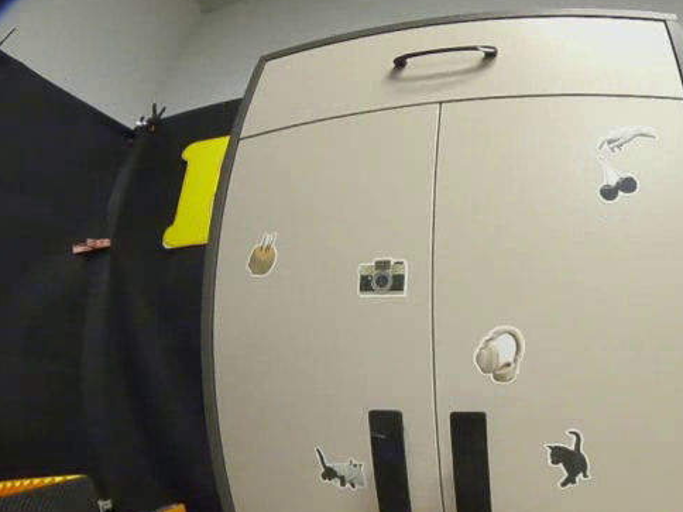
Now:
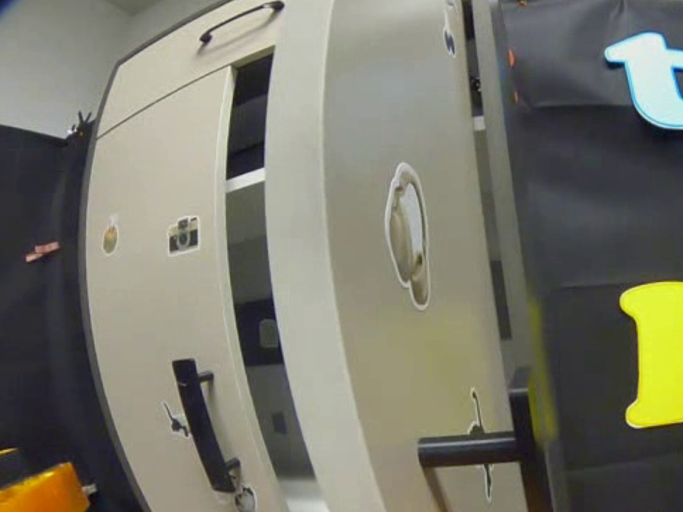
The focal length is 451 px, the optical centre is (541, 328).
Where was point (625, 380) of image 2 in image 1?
out of view
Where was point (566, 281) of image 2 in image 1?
hidden
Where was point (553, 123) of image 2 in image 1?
hidden
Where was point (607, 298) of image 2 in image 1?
out of view
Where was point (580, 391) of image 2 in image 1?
hidden
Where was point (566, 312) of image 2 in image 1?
hidden
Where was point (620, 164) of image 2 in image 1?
out of view
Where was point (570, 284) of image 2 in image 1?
hidden
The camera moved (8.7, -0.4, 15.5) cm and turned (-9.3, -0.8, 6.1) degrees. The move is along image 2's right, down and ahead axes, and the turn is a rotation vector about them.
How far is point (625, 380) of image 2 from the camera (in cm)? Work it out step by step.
Same point in image 1: out of view, so can't triangulate
Depth ≈ 77.6 cm
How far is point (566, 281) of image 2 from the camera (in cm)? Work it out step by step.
Same point in image 1: hidden, so can't triangulate
Depth ≈ 75.2 cm
